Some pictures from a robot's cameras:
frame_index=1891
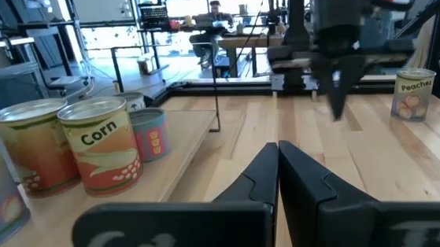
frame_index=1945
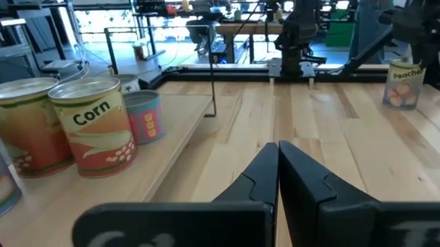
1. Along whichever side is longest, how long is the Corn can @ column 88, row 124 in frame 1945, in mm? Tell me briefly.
I'd say 113 millimeters.
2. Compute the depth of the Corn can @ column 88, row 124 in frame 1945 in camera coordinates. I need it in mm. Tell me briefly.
Around 263 millimeters.
